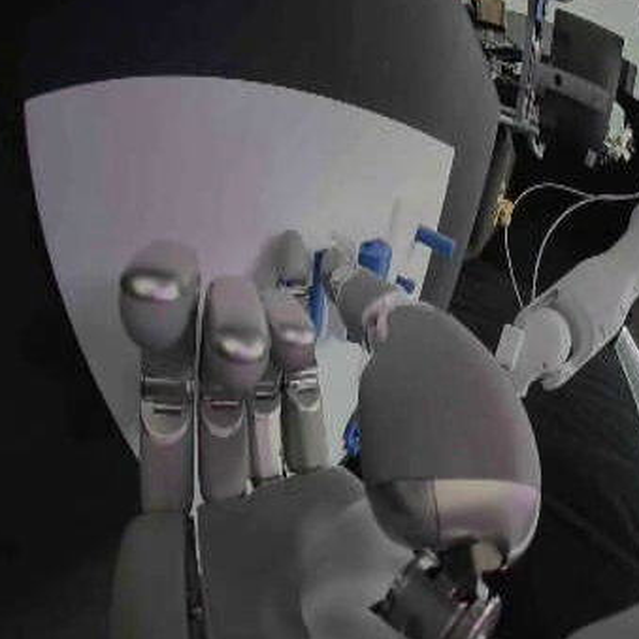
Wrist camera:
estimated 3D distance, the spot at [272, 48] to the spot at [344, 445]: 0.374 m
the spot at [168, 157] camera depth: 0.078 m
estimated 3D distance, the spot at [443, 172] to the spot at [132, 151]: 0.327 m
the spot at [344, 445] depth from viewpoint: 0.360 m
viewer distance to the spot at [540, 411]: 1.046 m
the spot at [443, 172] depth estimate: 0.281 m
